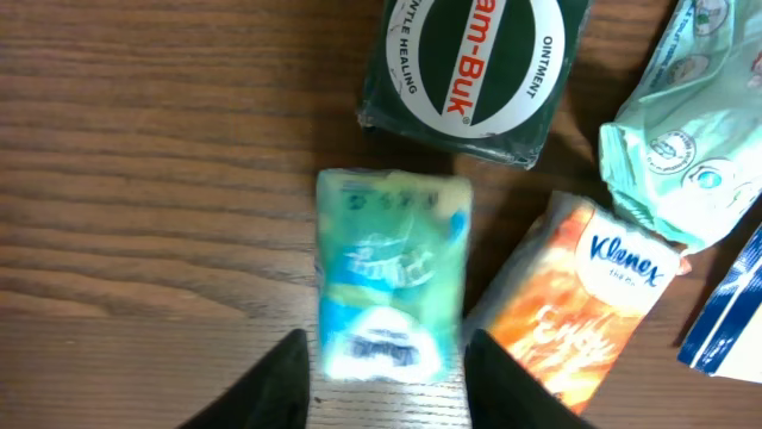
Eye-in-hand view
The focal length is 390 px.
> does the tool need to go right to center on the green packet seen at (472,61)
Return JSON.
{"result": true}
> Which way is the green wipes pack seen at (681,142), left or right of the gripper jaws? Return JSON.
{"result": "right"}
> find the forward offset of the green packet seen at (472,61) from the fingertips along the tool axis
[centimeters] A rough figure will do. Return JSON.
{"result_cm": 6}
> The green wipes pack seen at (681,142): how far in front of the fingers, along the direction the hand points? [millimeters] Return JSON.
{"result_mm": 40}
